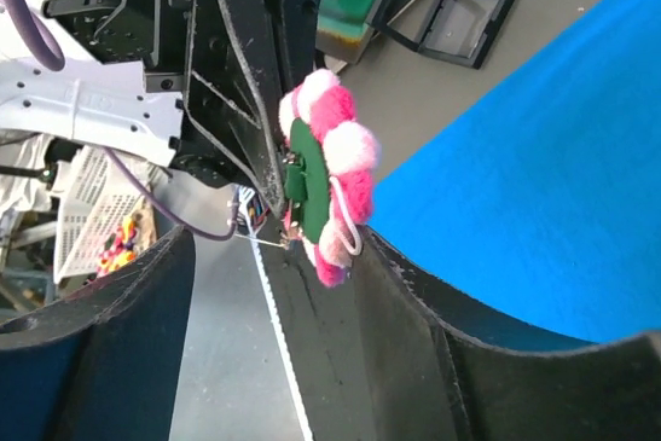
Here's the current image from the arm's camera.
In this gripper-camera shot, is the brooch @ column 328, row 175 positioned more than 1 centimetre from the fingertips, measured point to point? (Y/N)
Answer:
Y.
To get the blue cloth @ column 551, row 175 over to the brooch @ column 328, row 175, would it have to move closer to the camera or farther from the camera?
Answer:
closer
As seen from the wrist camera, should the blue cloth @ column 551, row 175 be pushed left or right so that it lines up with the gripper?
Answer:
left
